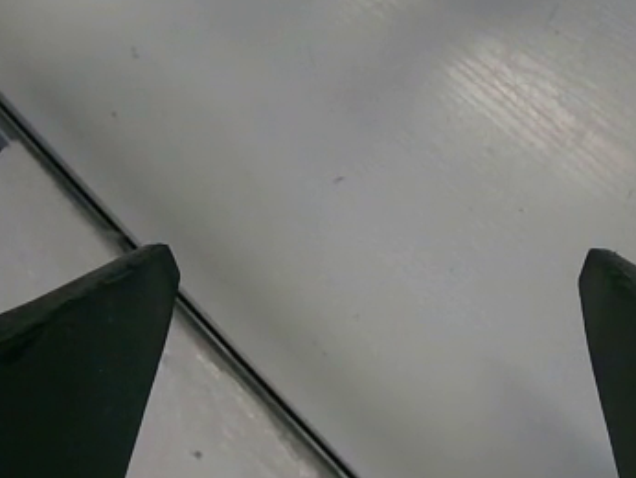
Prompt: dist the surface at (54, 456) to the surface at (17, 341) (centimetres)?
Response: 2 cm.

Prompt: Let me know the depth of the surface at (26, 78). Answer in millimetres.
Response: 497 mm.

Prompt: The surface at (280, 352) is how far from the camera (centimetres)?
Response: 40 cm.

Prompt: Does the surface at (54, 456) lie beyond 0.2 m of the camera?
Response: No.

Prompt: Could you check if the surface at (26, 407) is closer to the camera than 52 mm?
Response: No.

